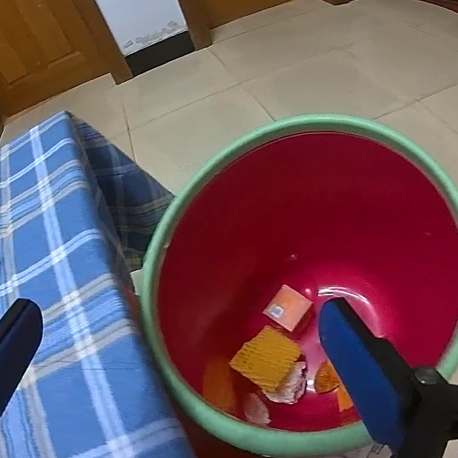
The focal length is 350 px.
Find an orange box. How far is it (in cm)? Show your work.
Location: (290, 307)
Edges: (277, 324), (300, 293)
Size in pixels = √((300 − 277)² + (324 − 293)²) = 39 px
Actual size ≈ 4.5 cm
Distance from the camera = focal length × actual size ÷ size in pixels = 350 × 4.5 ÷ 39 = 40.4 cm
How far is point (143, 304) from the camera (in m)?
0.238
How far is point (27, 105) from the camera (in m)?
1.986
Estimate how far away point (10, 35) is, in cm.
166.3
